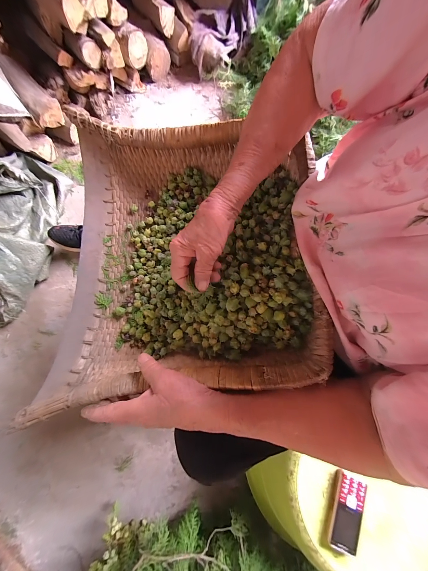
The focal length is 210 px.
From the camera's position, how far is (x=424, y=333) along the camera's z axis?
0.166 metres

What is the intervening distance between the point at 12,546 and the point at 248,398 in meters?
0.848

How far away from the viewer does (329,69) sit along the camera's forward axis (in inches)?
7.43

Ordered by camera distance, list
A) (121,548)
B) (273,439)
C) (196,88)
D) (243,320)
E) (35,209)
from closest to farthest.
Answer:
(273,439)
(243,320)
(121,548)
(35,209)
(196,88)

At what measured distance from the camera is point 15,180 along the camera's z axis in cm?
64.1

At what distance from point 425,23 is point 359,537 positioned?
2.412ft

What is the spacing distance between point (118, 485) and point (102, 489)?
0.052m

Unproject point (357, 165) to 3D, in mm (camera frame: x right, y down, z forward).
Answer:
(138, -117, 191)

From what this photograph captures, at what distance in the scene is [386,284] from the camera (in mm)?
184

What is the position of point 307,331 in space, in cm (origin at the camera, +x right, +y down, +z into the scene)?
(13.2, 6.3, 29.1)

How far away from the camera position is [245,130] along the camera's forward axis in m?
0.233

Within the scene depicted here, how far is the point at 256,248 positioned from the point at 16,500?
93.1 centimetres

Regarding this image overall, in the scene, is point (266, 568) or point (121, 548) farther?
point (121, 548)

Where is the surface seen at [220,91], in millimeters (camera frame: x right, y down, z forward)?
(30, -832, 837)

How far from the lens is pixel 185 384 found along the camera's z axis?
0.245 m

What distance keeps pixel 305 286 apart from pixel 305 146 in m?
0.195

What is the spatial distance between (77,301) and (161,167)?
0.297 metres

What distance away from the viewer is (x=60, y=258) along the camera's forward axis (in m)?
0.731

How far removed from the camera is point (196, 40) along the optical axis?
0.784 meters

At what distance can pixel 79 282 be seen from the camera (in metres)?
0.394

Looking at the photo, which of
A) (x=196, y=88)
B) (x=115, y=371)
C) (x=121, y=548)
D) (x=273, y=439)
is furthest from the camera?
(x=196, y=88)

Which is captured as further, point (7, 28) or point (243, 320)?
point (7, 28)

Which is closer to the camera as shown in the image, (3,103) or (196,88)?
(3,103)
